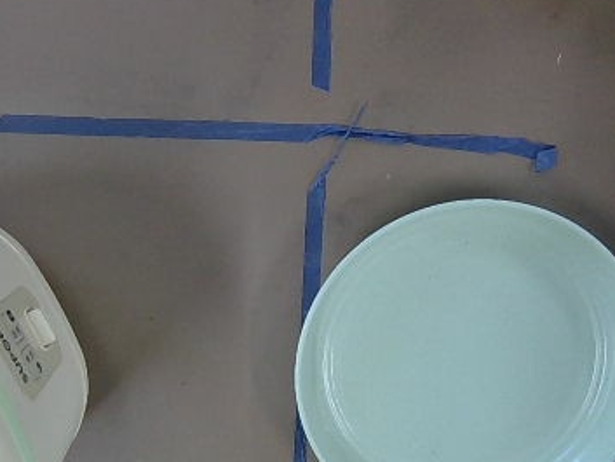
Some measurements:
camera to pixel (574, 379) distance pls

Depth: 18.5 inches.

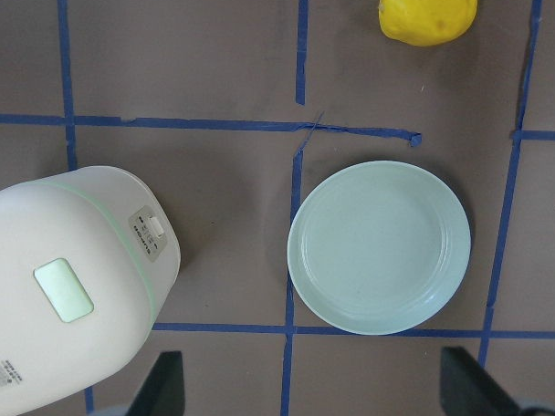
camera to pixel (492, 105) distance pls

Depth: 17.6 inches.

